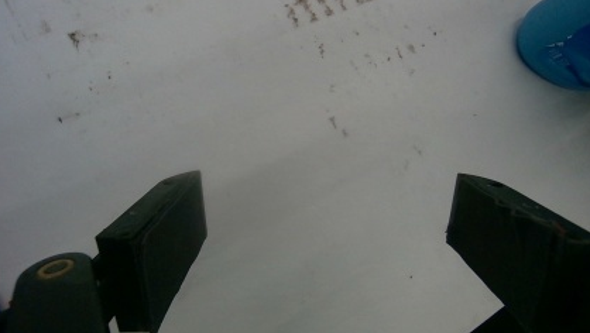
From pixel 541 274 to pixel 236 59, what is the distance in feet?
0.531

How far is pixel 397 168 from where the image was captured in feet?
0.635

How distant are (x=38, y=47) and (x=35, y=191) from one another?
0.072 metres

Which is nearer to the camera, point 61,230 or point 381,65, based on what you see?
point 61,230

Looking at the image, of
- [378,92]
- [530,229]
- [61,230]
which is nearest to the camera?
[530,229]

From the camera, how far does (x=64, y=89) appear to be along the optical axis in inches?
5.99

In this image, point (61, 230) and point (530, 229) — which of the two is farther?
point (61, 230)

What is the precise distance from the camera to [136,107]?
0.159m

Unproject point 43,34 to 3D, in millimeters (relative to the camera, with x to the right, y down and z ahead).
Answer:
(-126, -66, 152)

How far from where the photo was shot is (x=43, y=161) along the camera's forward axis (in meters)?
0.148

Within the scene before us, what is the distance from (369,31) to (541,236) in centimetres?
16.6

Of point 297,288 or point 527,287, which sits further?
point 297,288

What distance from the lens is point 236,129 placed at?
0.171 m

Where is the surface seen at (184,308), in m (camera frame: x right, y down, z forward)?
(-0.058, 0.074, 0.159)

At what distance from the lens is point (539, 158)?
0.223 m

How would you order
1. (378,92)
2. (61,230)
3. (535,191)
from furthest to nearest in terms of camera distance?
(535,191) → (378,92) → (61,230)

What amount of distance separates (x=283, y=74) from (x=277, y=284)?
12.1cm

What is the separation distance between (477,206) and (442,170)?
5.05 inches

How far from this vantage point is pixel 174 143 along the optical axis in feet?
0.534

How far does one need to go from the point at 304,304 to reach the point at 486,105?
0.182m

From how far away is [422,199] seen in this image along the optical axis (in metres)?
0.196

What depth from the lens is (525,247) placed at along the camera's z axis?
2.63 inches

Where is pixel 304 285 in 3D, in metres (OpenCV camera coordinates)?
(0.005, 0.068, 0.174)
